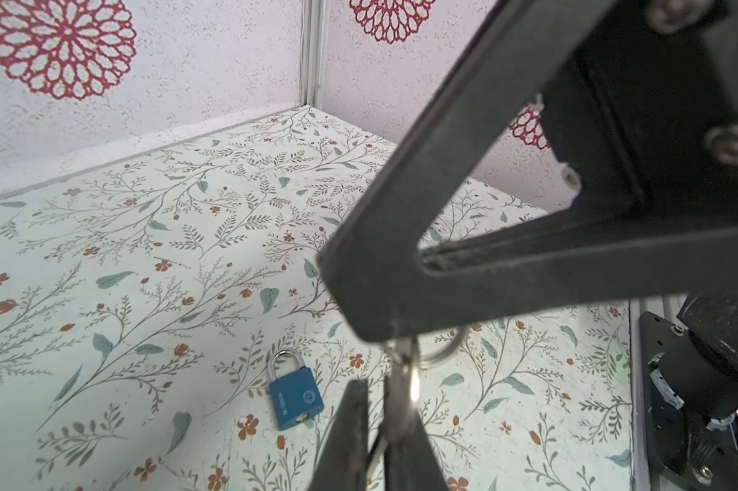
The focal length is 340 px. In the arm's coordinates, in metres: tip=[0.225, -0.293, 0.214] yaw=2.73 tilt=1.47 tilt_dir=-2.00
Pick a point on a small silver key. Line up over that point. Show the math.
Small silver key: at (411, 384)
Where the gripper would land: (373, 397)
Error right in the image ≈ 0.005 m
Error up in the image ≈ -0.007 m (measured parallel to the ground, though from here the point appears above the landing spot)
Image right, in the arm's axes = (cos(yaw), sin(yaw)) = (cos(2.73), sin(2.73)) = (-0.916, 0.400)
Image up, in the arm's axes = (-sin(yaw), cos(yaw)) = (-0.400, -0.916)
Move = error right × image right + error up × image up = 0.005 × (-0.916, 0.400) + (-0.007) × (-0.400, -0.916) = (-0.002, 0.008) m
Goal = tip + move = (0.225, -0.293) + (-0.002, 0.008) = (0.223, -0.285) m
Distance to move = √((-0.002)² + 0.008²) = 0.008 m
Lined up before moving (within 0.02 m)? 0.008 < 0.02, so yes
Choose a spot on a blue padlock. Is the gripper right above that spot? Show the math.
Blue padlock: at (295, 395)
Where the gripper would land: (373, 397)
Error right in the image ≈ -0.033 m
Error up in the image ≈ 0.111 m
Image right, in the arm's axes = (cos(yaw), sin(yaw)) = (cos(2.73), sin(2.73)) = (-0.916, 0.400)
Image up, in the arm's axes = (-sin(yaw), cos(yaw)) = (-0.400, -0.916)
Move = error right × image right + error up × image up = -0.033 × (-0.916, 0.400) + 0.111 × (-0.400, -0.916) = (-0.014, -0.115) m
Goal = tip + move = (0.225, -0.293) + (-0.014, -0.115) = (0.211, -0.408) m
Distance to move = √((-0.014)² + (-0.115)²) = 0.116 m
Lined up (within 0.02 m)? 0.116 ≥ 0.02, so no
